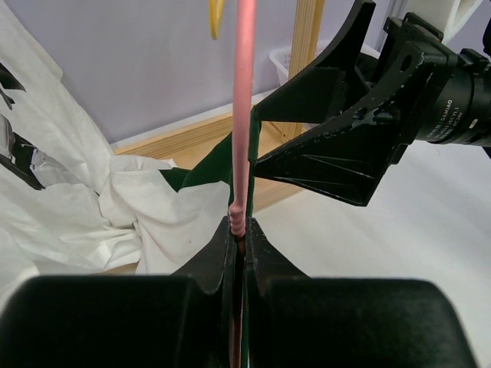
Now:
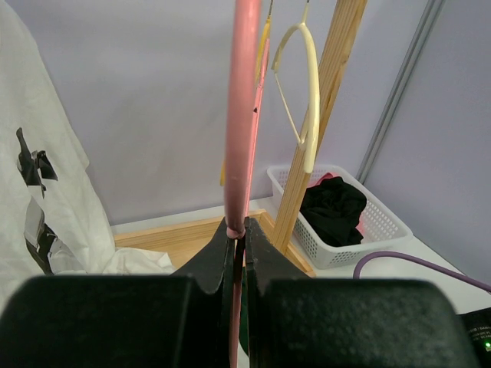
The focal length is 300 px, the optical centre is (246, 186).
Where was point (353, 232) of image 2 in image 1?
hidden
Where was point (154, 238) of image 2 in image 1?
[157, 146]
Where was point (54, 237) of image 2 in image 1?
[33, 148]
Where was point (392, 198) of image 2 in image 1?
hidden
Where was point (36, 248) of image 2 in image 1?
[10, 159]
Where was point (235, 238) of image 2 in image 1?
on the gripper
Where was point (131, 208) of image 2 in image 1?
[127, 120]
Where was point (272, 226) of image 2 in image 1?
hidden
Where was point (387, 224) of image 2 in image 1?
hidden
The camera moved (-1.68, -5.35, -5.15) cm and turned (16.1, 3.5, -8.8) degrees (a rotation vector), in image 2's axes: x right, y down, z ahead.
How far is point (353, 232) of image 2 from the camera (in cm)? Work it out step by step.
Same point in image 1: hidden, so can't triangulate
Depth ~ 74.7 cm
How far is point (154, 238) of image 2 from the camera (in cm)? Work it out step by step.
Same point in image 1: (157, 146)
Lens distortion: small
Without the rotation = (157, 146) rotated by (-16.1, -3.5, 8.8) degrees = (138, 216)
Disparity in y = 216 - 238 = -22 px
Pixels from centre = 216 - 186 = 30 px
Depth = (focal length * move down - pixels from centre * move ahead) / disparity = (300 * (-5.35) - 30 * (-5.15)) / (-22) = (-1605 - (-154.5)) / (-22) = -1450.5 / (-22) = 65.9 cm
